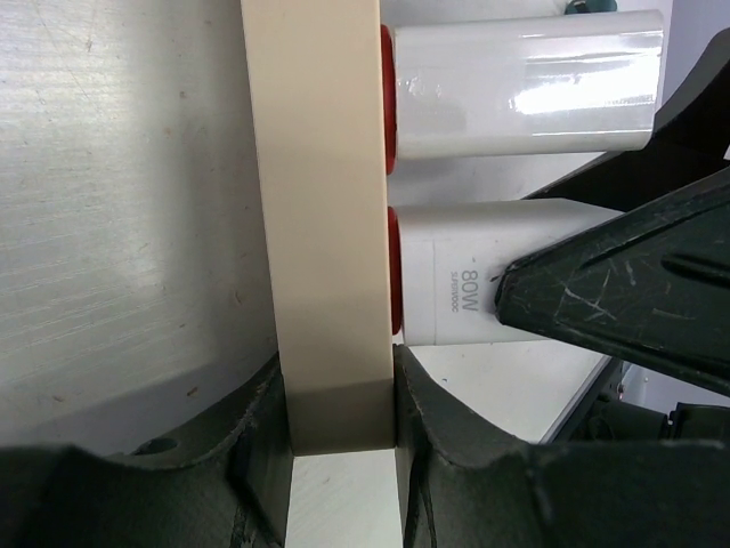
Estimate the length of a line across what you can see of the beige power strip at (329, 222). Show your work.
Actual size ≈ 2.7 cm
Edges: (266, 227), (385, 218)
Apparent size = sqrt((385 - 266)^2 + (227 - 218)^2) = 119 px
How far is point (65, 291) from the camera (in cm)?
9.8
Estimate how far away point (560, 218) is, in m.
0.11
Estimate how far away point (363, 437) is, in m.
0.12
